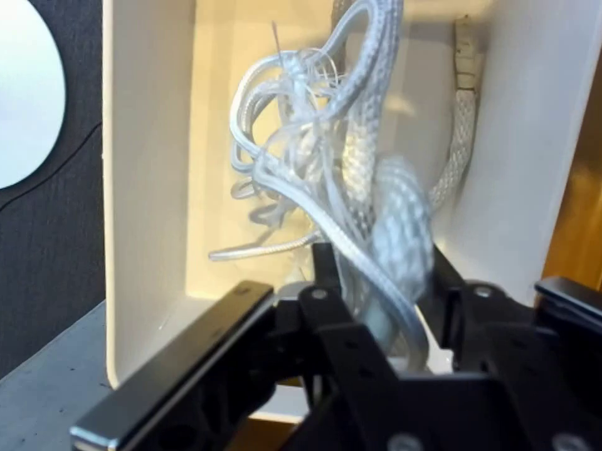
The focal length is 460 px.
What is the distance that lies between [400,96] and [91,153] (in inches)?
40.25

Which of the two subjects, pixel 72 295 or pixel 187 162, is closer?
pixel 187 162

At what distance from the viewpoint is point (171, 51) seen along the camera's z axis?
1.261 ft

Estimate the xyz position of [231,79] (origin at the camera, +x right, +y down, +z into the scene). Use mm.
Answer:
(-66, -139, 435)

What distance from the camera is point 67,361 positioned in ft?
2.194

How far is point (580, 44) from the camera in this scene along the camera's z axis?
0.272 meters

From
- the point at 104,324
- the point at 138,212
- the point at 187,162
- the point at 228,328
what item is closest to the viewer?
the point at 228,328

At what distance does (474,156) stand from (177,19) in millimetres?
288

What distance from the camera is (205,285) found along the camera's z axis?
0.482 m

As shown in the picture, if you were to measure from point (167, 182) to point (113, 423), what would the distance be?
13.46 inches

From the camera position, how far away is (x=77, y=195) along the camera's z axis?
4.068 ft

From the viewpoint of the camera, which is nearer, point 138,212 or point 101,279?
point 138,212

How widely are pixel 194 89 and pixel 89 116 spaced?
880mm

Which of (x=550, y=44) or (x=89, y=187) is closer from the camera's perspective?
(x=550, y=44)

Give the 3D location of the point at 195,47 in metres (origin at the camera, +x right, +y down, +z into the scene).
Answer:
(-0.099, -0.167, 0.433)

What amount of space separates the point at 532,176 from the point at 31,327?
145.1cm

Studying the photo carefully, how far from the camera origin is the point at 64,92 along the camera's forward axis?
1177mm

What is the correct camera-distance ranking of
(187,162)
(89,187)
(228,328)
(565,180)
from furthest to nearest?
(89,187) > (187,162) > (565,180) > (228,328)

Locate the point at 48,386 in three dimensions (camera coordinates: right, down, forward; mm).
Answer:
(-344, 220, 625)

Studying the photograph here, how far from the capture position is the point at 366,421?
7.6cm

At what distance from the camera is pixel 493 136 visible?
0.391 m

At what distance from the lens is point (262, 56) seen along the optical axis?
42.7 cm
